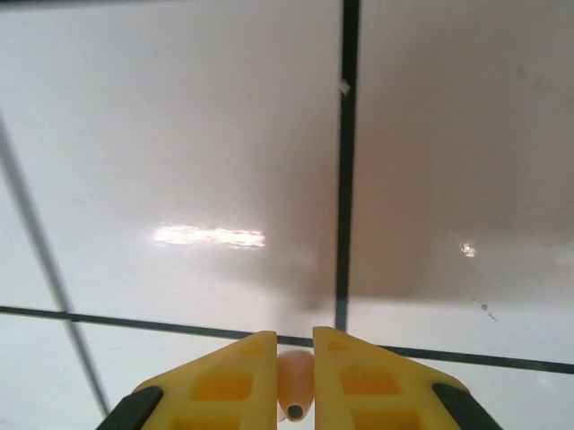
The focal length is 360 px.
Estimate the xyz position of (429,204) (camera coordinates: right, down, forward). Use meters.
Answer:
(0.035, -0.003, 0.087)

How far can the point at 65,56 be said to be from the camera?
8.7cm

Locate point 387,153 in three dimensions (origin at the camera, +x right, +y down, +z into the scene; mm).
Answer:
(24, -15, 84)

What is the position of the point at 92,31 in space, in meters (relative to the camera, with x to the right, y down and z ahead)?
(-0.046, -0.044, 0.083)

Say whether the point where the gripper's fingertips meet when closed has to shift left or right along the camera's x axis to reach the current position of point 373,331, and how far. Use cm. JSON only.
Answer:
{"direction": "right", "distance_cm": 2.4}

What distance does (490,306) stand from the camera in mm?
97

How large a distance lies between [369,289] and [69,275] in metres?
0.10

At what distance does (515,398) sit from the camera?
110 mm

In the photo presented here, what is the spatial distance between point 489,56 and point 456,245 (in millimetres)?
44

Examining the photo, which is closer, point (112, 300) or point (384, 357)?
point (384, 357)

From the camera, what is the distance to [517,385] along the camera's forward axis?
4.22 inches

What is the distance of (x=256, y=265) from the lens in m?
0.10

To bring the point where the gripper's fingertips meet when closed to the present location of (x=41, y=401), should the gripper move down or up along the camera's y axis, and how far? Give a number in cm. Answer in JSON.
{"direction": "down", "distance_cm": 4.9}

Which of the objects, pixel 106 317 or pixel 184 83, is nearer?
pixel 184 83

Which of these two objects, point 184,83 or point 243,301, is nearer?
point 184,83

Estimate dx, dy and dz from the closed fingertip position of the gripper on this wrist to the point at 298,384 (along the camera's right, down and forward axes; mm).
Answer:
(1, 8, -3)

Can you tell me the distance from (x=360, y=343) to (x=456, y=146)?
0.05 meters

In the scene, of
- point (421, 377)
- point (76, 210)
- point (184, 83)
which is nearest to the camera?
point (421, 377)

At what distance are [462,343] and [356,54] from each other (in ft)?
0.28

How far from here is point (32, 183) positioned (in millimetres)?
106

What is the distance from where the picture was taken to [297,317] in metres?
0.11

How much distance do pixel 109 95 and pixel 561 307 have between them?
13.0 cm

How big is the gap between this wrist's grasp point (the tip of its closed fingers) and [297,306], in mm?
17

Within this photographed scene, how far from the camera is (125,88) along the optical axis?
88mm

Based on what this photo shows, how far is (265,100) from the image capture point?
0.08 m

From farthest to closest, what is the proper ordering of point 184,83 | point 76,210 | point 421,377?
1. point 76,210
2. point 184,83
3. point 421,377

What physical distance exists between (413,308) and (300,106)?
2.55 inches
